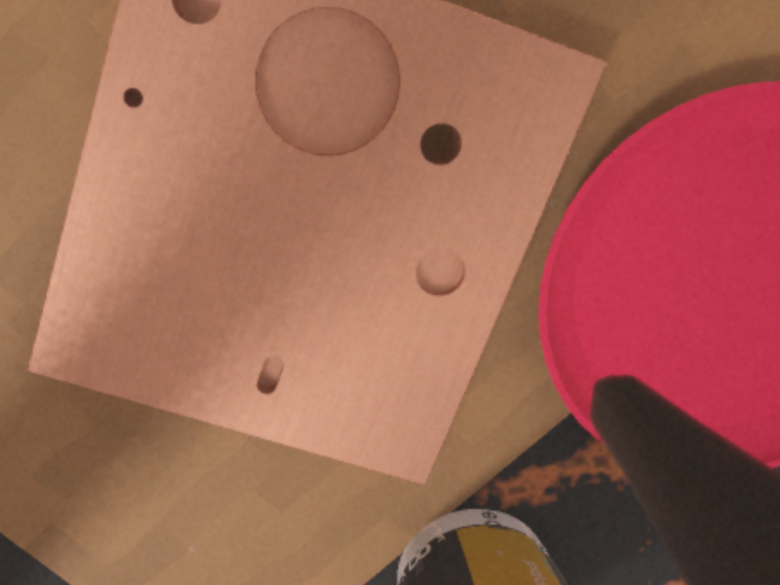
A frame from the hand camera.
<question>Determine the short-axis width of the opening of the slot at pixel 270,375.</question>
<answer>0.8cm</answer>
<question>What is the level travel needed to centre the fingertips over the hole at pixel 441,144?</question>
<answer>5.4cm</answer>
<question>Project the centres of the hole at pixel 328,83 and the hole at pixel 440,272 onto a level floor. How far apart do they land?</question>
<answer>7.7cm</answer>
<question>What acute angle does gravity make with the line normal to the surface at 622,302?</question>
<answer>0 deg</answer>
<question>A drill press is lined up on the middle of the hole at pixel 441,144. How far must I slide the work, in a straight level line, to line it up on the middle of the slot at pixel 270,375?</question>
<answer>10.4cm</answer>
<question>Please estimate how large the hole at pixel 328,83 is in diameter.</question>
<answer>4.8cm</answer>
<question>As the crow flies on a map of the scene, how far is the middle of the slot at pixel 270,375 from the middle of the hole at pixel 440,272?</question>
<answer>7.3cm</answer>
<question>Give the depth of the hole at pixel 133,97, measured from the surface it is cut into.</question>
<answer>1.1cm</answer>
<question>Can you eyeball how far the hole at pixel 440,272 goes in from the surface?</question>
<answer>0.4cm</answer>
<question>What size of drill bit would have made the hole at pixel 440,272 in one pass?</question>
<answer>1.8cm</answer>
